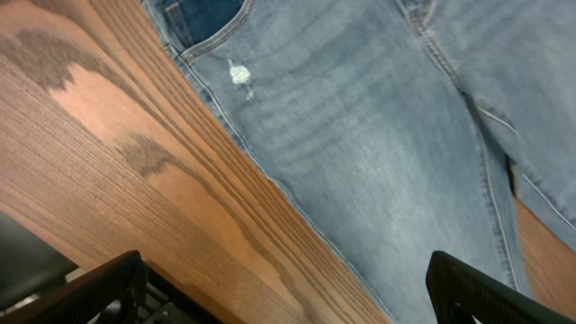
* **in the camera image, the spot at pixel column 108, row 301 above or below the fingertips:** below
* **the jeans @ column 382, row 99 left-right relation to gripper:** right
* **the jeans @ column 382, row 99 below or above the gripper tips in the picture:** above
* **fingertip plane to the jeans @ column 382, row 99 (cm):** 23.8
